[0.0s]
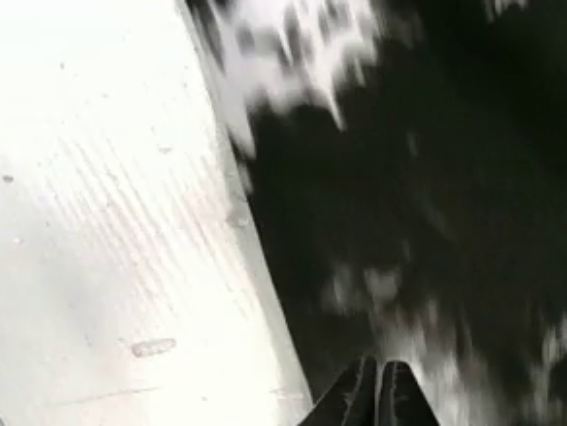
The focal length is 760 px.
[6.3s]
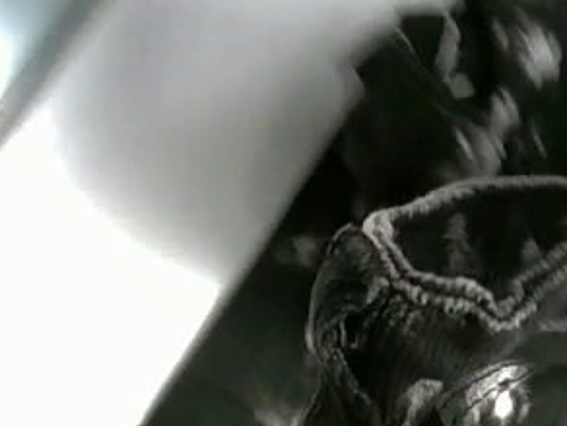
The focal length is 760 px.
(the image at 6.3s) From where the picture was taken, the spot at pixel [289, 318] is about 316 millimetres away.
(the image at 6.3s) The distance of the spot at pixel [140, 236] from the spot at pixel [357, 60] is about 105 millimetres.
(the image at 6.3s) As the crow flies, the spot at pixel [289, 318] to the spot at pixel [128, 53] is 119 millimetres.
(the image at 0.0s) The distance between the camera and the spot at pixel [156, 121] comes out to 240 millimetres.
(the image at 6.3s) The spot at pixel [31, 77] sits 259 millimetres from the camera.
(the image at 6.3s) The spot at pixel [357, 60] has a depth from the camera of 300 millimetres.
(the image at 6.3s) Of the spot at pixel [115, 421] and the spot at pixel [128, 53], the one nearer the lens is the spot at pixel [128, 53].
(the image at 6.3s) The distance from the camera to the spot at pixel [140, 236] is 288 millimetres.
